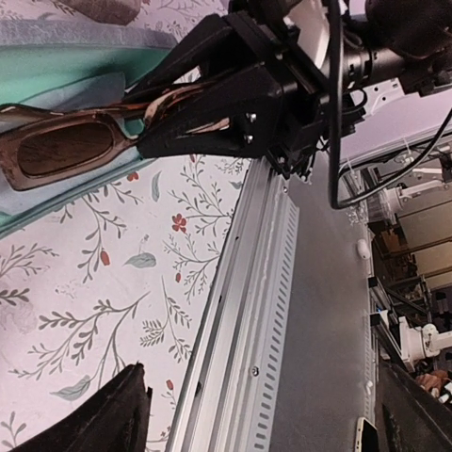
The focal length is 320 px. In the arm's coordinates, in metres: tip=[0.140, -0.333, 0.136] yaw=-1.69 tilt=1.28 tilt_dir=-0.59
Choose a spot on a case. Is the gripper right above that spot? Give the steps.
Case: pixel (15, 60)
Going straight down, the gripper lands at: (77, 376)
Error right in the image ≈ -0.113 m
Error up in the image ≈ 0.110 m
Image right, in the arm's axes = (cos(yaw), sin(yaw)) = (cos(-1.69), sin(-1.69)) = (-0.119, -0.993)
Image up, in the arm's axes = (-sin(yaw), cos(yaw)) = (0.993, -0.119)
Move = error right × image right + error up × image up = -0.113 × (-0.119, -0.993) + 0.110 × (0.993, -0.119) = (0.123, 0.099) m
Target = tip + move = (0.140, -0.333) + (0.123, 0.099) = (0.263, -0.234) m
Length of the move = √(0.123² + 0.099²) = 0.158 m
Lined up (within 0.02 m)? 0.158 ≥ 0.02, so no
